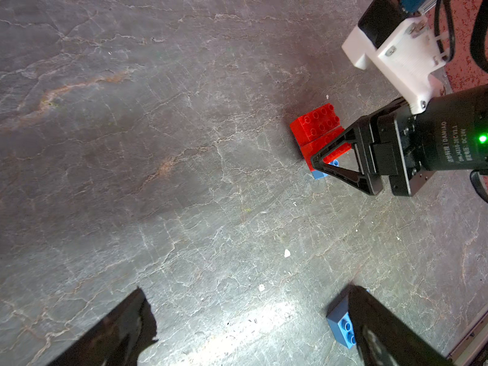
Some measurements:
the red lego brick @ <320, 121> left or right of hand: right
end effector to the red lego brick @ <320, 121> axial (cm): 20.6
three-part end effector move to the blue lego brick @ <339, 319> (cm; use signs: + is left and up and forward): [-10.8, -16.1, 8.7]
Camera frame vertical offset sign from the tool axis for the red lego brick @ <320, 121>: up
